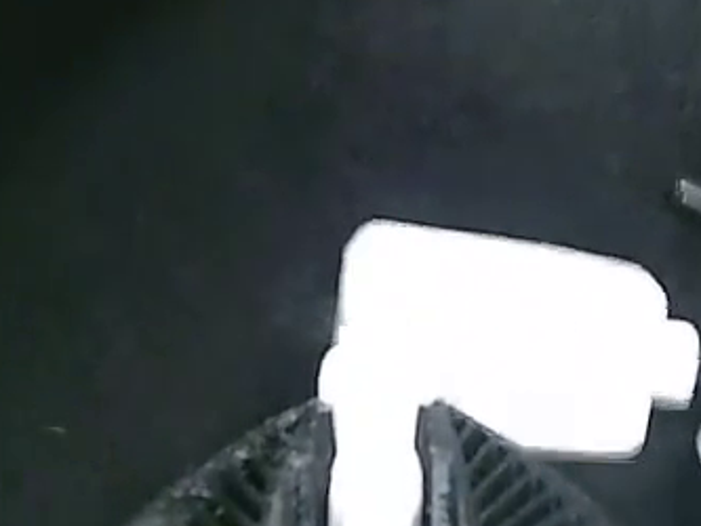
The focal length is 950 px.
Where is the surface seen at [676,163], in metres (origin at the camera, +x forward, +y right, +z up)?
(0.144, 0.051, 0.016)

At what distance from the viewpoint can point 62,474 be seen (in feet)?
0.545

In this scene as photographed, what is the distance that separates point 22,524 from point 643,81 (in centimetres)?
12.6

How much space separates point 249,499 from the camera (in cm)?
10.2

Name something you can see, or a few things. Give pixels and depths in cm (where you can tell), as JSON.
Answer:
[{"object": "white rectangular outlet socket", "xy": [493, 333], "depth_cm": 13.3}, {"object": "white two-prong plug", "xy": [379, 522]}]

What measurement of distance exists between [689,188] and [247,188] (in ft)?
0.227

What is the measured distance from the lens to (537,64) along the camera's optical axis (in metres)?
0.140

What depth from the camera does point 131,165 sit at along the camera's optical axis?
0.148 metres

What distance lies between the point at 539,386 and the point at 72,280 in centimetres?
7.5

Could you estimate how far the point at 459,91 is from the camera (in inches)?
5.58

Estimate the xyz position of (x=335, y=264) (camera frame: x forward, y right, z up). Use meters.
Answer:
(0.153, -0.002, 0.000)

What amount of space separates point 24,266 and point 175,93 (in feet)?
0.121

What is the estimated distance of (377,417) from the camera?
0.121 metres

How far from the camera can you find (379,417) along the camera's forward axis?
12.1 cm

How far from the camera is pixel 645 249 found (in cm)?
14.8
